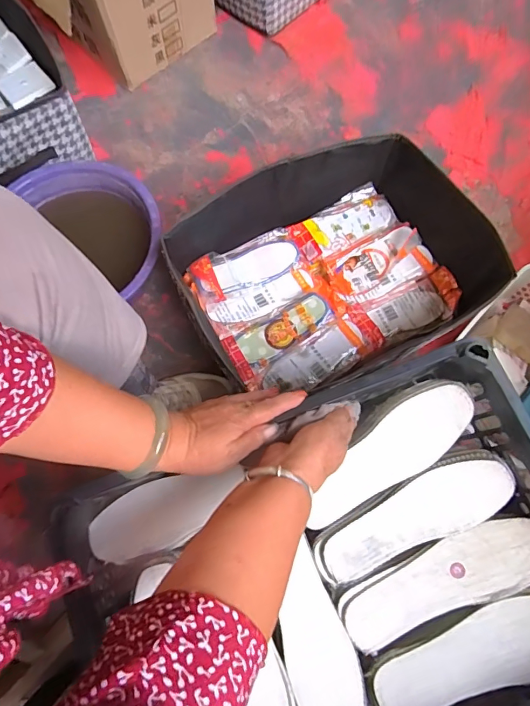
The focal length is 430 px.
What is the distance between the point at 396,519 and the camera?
471 mm

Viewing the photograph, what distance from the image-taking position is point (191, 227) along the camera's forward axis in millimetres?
624

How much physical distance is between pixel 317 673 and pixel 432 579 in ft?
0.499

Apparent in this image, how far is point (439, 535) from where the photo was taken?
46.8 cm

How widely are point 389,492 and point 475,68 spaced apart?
0.981 metres

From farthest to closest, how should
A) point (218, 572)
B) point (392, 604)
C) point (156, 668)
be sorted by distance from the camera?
point (392, 604) → point (218, 572) → point (156, 668)

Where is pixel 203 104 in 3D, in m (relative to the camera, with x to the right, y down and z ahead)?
(-0.131, -0.526, 0.923)

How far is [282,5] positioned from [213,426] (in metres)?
0.964

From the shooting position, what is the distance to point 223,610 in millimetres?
269

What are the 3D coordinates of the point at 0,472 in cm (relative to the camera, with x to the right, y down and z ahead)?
(-42.5, 19.3, 68.0)

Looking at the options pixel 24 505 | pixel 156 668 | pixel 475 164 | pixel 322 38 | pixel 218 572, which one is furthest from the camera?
pixel 322 38

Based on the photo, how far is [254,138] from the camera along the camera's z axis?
880 millimetres

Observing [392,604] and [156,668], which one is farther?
[392,604]

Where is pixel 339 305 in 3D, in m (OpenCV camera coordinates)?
(0.123, -0.078, 0.712)

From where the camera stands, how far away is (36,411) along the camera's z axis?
0.969 ft

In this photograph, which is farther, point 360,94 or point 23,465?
point 360,94

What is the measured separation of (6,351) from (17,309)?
0.181ft

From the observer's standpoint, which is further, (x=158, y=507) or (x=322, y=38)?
(x=322, y=38)

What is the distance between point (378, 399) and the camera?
1.770ft

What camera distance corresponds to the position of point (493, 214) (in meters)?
0.849

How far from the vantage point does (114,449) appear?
350 millimetres

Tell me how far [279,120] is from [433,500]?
79.0 cm

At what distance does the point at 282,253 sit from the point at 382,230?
0.182 m
